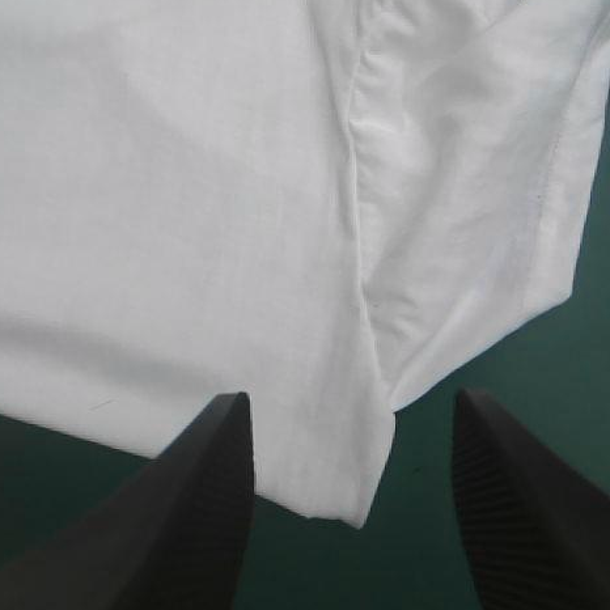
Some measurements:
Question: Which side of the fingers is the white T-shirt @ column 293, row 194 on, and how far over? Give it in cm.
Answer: Looks like 2.2 centimetres to the left.

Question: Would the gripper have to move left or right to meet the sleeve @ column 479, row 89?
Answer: It's right for the sleeve @ column 479, row 89.

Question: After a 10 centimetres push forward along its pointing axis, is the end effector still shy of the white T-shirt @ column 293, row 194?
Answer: yes

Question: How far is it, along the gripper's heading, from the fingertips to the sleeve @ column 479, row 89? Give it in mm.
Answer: About 166 millimetres along the axis.

